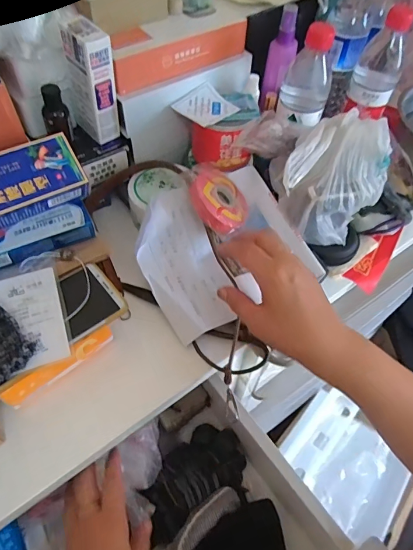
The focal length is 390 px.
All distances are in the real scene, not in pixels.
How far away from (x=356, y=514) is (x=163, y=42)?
1.041 meters

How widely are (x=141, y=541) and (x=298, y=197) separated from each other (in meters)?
0.393

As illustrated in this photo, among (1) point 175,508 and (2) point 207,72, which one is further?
(2) point 207,72

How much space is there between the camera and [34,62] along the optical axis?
41.9 centimetres

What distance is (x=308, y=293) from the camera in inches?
13.08

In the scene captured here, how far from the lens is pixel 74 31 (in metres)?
0.393

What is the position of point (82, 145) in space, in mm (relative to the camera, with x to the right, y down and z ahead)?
(-161, -168, 512)

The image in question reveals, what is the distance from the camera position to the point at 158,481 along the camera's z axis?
486mm

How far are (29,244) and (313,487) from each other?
916mm

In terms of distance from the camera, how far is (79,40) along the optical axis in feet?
1.284

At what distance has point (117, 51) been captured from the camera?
1.416 feet

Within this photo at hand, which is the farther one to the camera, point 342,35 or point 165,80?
point 342,35

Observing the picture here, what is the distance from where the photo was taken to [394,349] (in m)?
1.125

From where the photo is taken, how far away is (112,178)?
521 mm

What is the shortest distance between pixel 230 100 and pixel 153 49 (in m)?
0.114

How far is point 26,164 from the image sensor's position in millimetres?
396

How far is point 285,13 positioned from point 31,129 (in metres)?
0.343

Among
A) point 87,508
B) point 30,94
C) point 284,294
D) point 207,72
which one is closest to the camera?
point 284,294

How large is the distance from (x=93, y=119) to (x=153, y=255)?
0.177 m

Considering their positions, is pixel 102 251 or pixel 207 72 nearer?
pixel 102 251

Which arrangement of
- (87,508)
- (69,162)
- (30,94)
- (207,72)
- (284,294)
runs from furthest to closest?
(207,72)
(30,94)
(69,162)
(87,508)
(284,294)

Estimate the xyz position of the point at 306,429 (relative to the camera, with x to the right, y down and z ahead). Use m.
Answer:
(0.265, 0.410, 1.041)

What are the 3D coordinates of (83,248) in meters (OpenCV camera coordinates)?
(-0.138, -0.030, 0.441)
